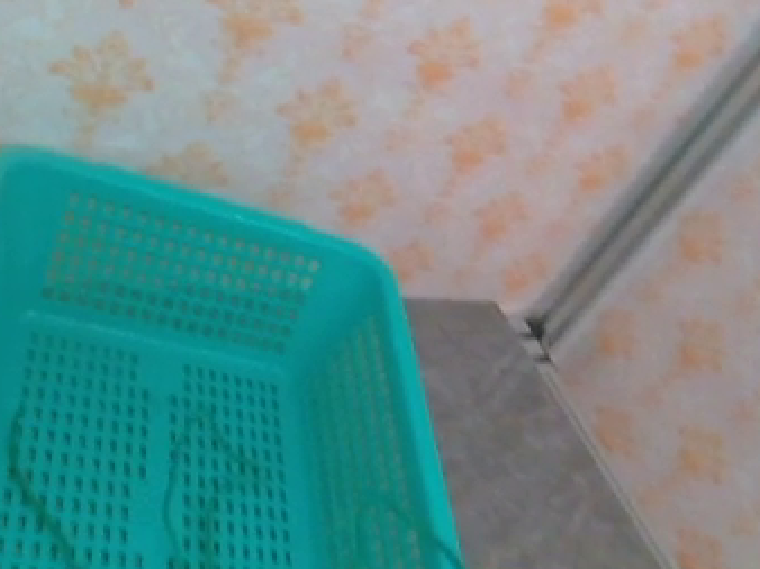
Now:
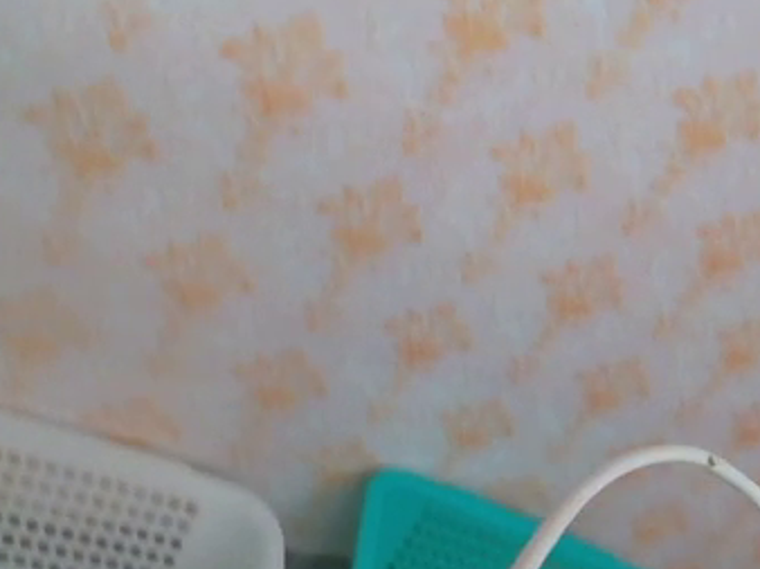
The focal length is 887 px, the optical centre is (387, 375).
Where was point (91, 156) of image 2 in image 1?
out of view
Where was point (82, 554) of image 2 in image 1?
out of view
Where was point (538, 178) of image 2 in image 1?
out of view
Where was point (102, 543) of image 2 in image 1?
out of view
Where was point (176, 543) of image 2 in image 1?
out of view
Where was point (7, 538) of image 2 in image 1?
out of view
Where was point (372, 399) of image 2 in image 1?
out of view
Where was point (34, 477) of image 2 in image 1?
out of view
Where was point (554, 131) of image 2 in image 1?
out of view
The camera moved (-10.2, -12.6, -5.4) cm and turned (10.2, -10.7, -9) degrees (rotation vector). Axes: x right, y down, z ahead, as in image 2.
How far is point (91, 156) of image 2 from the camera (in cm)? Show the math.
Same point in image 1: out of view, so can't triangulate
Depth ~ 41.2 cm
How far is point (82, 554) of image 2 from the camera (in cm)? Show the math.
Same point in image 1: out of view, so can't triangulate
Depth ~ 53.7 cm
